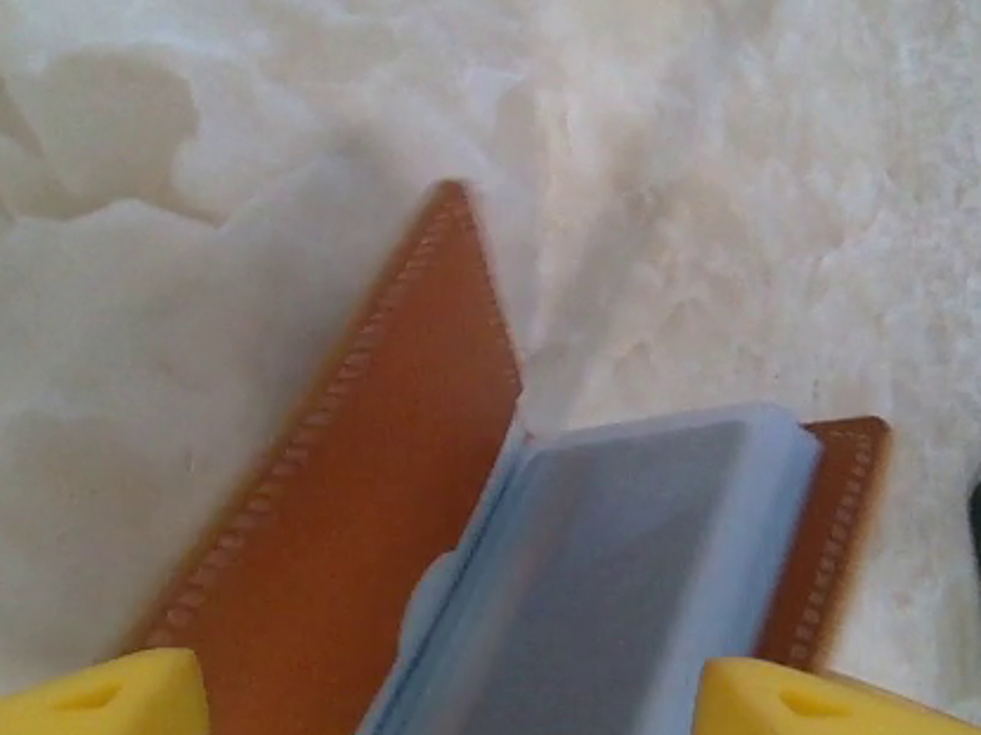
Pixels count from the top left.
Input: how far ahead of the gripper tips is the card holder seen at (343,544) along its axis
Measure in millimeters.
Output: ~43 mm
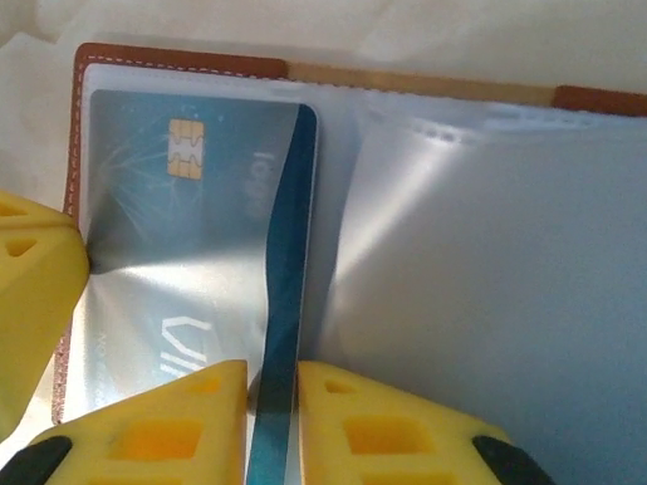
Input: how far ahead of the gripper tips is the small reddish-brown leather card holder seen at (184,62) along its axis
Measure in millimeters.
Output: ~40 mm
